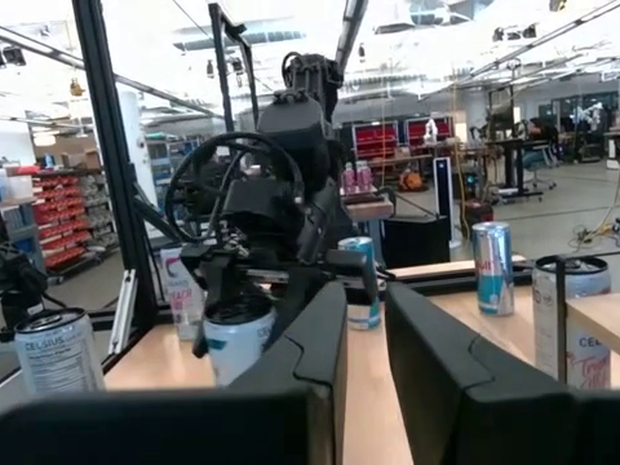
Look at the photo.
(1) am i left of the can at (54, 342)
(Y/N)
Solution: N
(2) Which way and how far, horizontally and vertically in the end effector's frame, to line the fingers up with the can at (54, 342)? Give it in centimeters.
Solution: 23.0 cm to the left, then 14.9 cm down
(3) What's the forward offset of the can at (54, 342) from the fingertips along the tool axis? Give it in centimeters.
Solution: 19.1 cm
